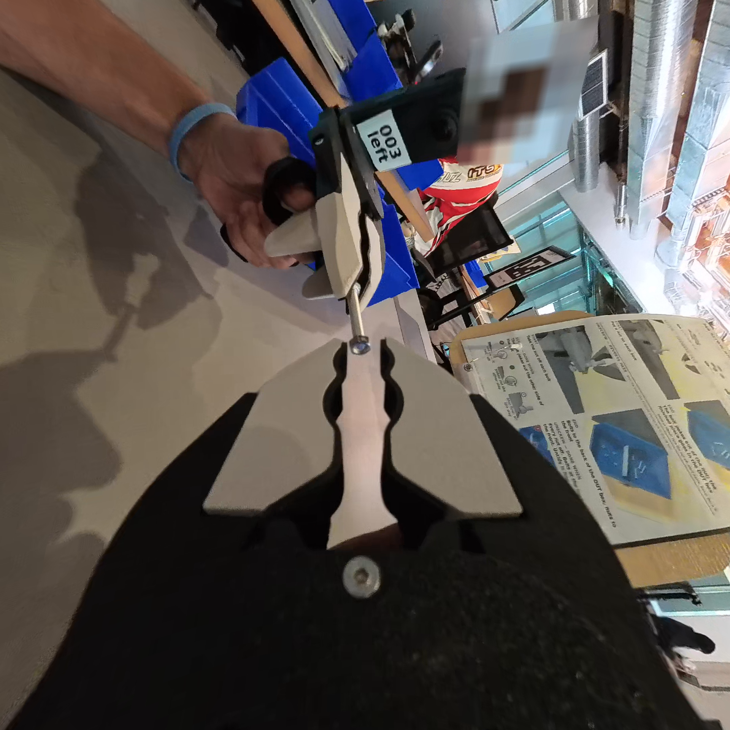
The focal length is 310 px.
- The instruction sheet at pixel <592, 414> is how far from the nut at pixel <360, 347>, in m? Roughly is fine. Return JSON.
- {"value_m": 0.39}
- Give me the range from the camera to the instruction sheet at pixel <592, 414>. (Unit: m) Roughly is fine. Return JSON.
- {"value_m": 0.39}
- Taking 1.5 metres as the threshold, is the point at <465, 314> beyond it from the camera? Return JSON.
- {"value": true}
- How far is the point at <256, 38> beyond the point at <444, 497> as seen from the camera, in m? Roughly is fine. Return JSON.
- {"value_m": 0.54}
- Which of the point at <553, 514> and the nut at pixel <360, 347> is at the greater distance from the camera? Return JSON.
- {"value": "nut at pixel <360, 347>"}
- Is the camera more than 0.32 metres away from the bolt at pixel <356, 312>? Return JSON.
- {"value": false}
